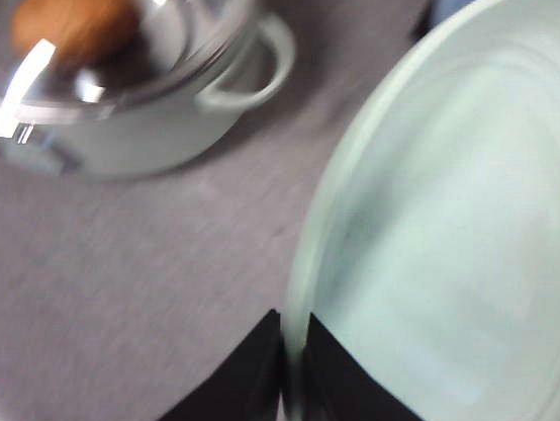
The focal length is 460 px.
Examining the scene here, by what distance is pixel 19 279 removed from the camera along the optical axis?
36.6cm

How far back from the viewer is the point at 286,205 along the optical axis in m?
0.397

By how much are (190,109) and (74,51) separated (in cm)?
10.1

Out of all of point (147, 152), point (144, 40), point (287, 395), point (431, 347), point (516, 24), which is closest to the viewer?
point (287, 395)

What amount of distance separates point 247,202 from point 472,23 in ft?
0.933

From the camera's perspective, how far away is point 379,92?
10.3cm

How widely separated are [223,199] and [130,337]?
132mm

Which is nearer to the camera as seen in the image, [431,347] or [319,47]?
[431,347]

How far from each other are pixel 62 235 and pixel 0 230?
0.159 ft

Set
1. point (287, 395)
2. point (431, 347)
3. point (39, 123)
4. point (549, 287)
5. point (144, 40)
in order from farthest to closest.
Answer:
point (144, 40) → point (39, 123) → point (549, 287) → point (431, 347) → point (287, 395)

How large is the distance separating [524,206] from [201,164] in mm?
281

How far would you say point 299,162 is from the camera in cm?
40.9

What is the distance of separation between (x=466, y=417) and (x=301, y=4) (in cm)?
39.4

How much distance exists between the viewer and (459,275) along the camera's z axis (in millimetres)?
163

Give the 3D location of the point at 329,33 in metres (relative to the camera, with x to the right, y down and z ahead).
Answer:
(0.047, -0.170, 0.442)

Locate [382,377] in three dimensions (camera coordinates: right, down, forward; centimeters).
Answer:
(3.4, 5.5, 15.0)

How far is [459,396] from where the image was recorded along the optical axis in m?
0.170

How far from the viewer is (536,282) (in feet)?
0.599

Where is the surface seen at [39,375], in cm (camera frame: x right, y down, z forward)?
(-18.3, 12.6, 35.2)

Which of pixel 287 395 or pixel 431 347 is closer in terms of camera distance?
pixel 287 395

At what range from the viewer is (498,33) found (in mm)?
138

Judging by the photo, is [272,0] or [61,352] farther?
[272,0]

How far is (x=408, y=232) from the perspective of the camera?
0.489ft
